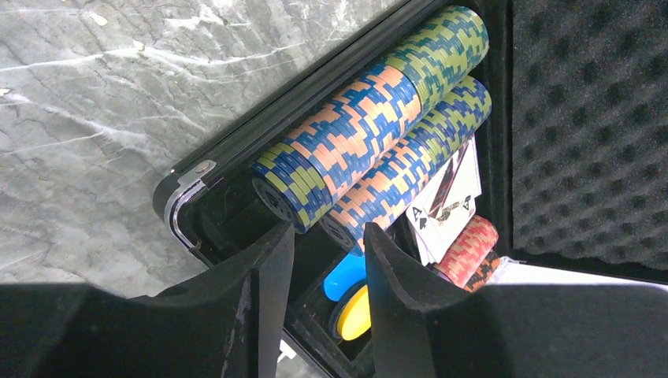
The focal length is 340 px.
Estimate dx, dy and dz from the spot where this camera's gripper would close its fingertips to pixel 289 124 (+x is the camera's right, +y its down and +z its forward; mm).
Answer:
(-15, -44, -12)

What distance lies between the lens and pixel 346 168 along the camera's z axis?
0.494 feet

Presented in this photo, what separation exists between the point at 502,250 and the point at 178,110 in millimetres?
340

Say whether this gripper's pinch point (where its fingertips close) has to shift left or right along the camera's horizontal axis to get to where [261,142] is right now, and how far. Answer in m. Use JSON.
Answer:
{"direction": "left", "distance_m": 0.024}

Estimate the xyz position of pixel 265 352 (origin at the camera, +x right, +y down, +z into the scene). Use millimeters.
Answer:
(-22, 48, 99)

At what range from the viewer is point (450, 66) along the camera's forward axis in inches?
7.08

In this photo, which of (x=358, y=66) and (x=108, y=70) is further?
(x=358, y=66)

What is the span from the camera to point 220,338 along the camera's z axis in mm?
62

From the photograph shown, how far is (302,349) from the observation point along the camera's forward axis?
184mm

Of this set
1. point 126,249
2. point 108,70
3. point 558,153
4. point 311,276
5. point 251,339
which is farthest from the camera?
point 558,153

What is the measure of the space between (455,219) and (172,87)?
9.33 inches

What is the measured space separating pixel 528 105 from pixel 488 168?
2.14 inches

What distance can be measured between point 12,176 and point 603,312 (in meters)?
0.157

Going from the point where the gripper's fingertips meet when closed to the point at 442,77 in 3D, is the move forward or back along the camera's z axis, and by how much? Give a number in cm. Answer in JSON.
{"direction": "forward", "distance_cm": 2.8}

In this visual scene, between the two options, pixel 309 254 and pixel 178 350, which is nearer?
pixel 178 350

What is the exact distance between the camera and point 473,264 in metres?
0.300

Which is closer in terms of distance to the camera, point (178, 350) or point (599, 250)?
point (178, 350)

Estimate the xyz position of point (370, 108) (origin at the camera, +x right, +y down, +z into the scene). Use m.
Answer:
(0.014, -0.036, 0.156)

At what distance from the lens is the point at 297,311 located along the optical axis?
0.608ft

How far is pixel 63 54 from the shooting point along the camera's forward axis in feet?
0.365

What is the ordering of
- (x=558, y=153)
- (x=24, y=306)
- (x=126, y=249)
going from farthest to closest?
(x=558, y=153), (x=126, y=249), (x=24, y=306)

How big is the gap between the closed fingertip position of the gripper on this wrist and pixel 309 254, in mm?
55

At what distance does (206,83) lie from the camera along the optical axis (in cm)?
14.5

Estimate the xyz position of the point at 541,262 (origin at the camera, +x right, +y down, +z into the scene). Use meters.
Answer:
(0.214, 0.080, 0.361)

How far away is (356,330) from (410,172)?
0.433ft

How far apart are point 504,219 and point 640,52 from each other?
0.173 m

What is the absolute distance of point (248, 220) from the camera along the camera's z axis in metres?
0.159
